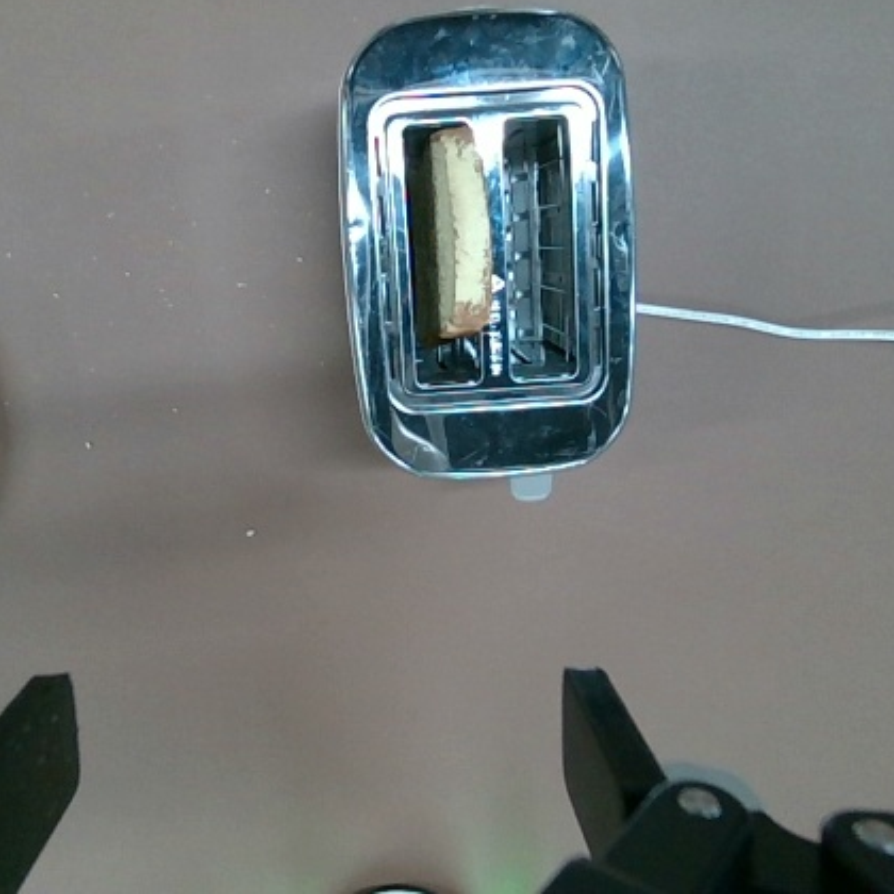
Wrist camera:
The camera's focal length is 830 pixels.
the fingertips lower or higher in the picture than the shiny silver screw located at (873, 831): higher
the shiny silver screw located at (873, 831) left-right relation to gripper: right
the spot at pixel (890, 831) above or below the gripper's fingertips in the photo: below
